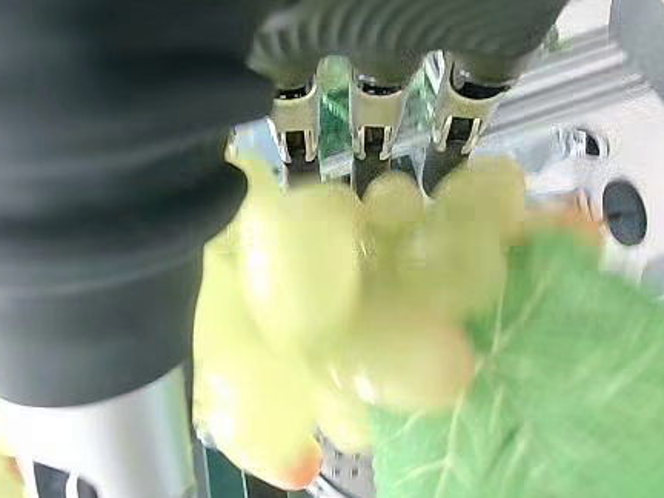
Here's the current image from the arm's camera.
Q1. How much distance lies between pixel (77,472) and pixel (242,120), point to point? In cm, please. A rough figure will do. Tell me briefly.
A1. The distance is about 6cm.

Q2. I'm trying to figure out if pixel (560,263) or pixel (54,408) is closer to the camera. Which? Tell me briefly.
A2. The nearer one is pixel (54,408).

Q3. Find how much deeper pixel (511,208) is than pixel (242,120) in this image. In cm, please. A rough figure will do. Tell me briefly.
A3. Pixel (511,208) is farther by 6cm.

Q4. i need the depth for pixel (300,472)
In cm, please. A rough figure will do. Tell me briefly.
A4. It's 13cm away.

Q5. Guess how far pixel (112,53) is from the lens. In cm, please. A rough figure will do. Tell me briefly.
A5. About 5cm.

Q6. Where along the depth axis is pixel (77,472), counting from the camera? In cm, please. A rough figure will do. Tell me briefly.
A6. 7cm.

